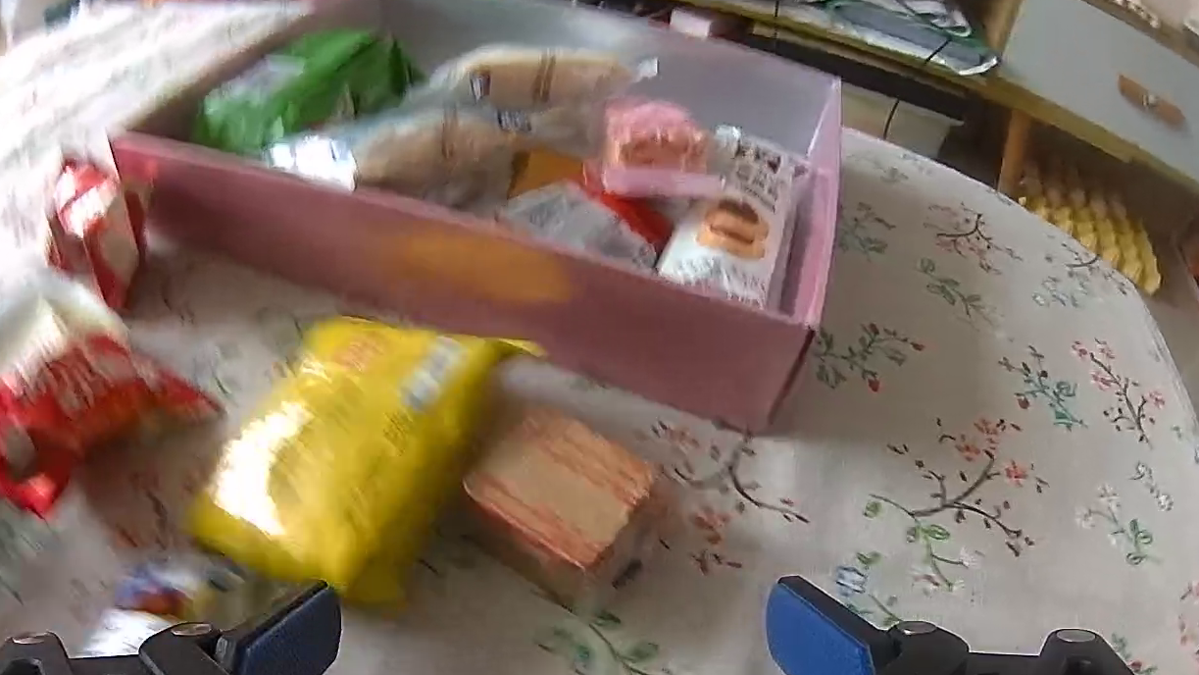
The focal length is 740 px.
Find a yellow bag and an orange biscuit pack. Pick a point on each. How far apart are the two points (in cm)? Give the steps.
Yellow bag: pixel (359, 451), depth ≈ 16.0 cm
Orange biscuit pack: pixel (565, 500), depth ≈ 16.9 cm
Offset across the image ≈ 4.8 cm
Depth offset = 16.9 - 16.0 = 0.9 cm
Straight-line distance = √(offset across the image² + depth offset²) = √(4.8² + 0.9²) = 4.9 cm
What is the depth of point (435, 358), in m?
0.177
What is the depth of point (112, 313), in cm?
20.4
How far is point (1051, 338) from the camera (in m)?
0.262
